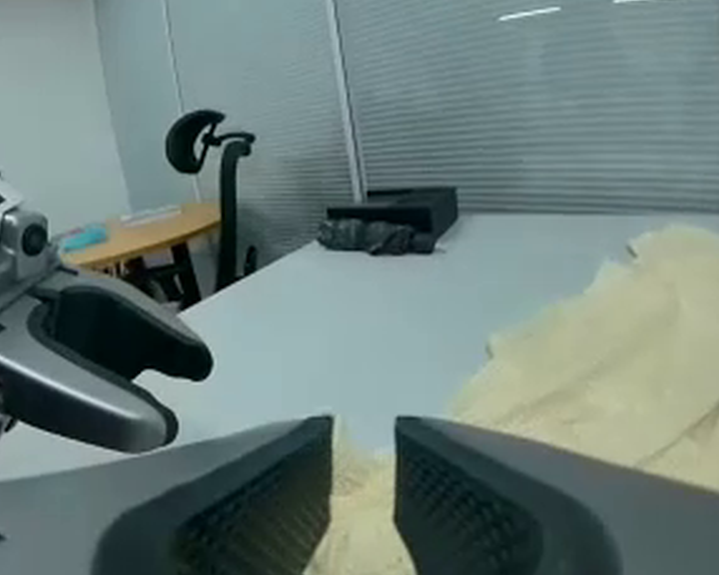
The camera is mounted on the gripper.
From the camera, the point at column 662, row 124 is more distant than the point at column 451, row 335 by 9.1 inches.
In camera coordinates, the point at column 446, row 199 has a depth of 32.2 inches.
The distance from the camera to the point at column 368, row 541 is 8.5 inches.
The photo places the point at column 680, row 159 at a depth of 26.9 inches.
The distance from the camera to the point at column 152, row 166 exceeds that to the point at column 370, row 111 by 37.7 inches.
